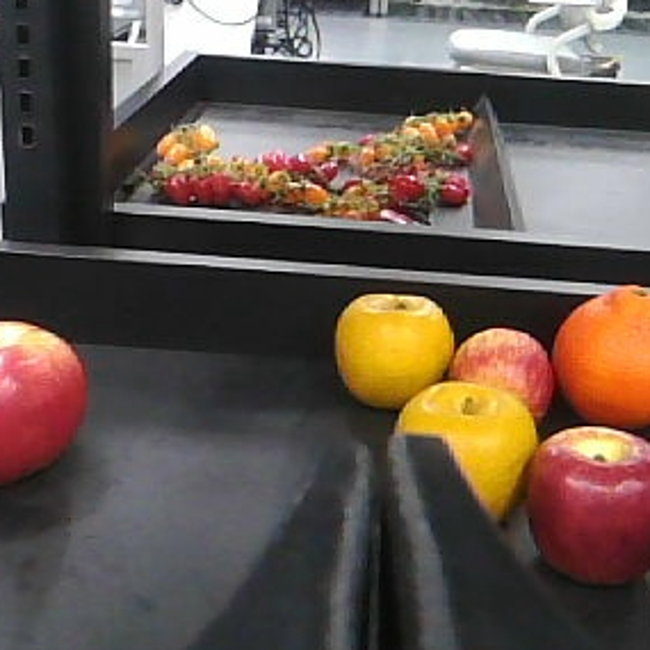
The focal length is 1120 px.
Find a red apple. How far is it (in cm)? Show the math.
Location: (598, 502)
Opposite edges: (603, 427), (603, 585)
Size in the image = 585 - 427 = 158 px
Actual size: about 8.2 cm
Distance from the camera = focal length * actual size / size in the image = 1120 * 8.2 / 158 = 58.1 cm
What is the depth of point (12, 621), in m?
0.539
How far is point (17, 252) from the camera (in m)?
0.823
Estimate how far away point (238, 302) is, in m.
0.831
